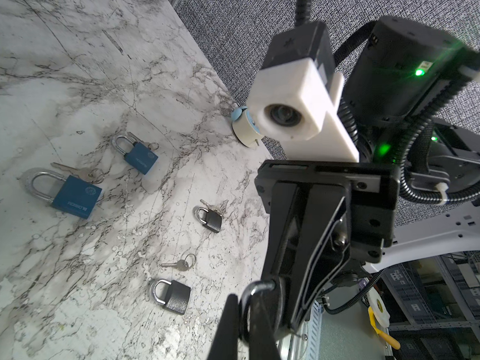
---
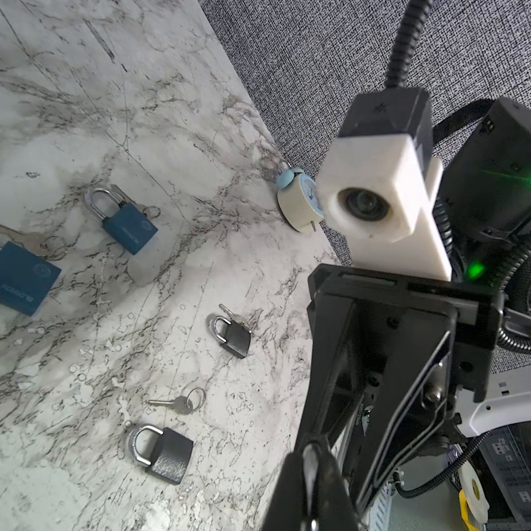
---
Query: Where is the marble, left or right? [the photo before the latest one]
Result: left
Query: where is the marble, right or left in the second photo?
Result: left
